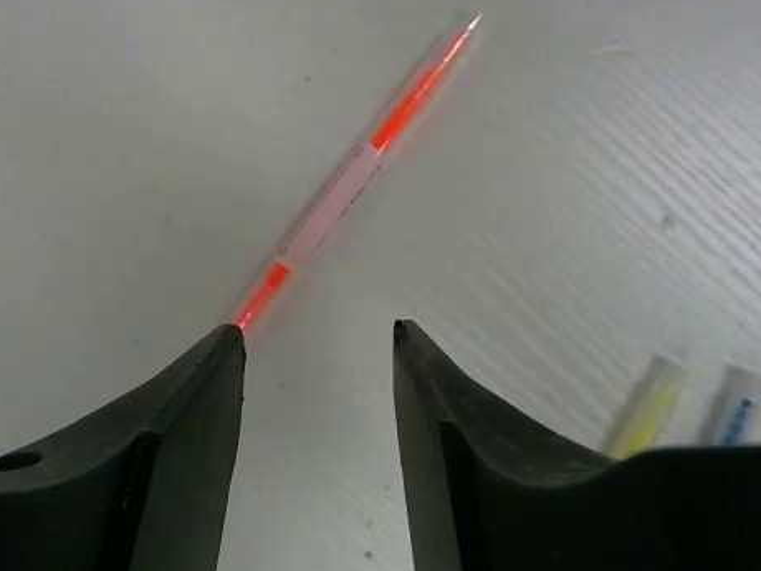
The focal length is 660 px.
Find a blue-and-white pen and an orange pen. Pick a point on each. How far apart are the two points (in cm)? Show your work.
Blue-and-white pen: at (740, 396), depth ~ 19.7 cm
Orange pen: at (349, 179), depth ~ 21.5 cm
Gap in the image plane ~ 13.6 cm
Depth gap = 21.5 - 19.7 = 1.8 cm
Distance = sqrt(gap in the image plane**2 + depth gap**2) = sqrt(13.6**2 + 1.8**2) = 13.7 cm
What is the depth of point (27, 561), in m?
0.052
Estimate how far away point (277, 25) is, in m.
0.216
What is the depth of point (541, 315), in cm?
20.6
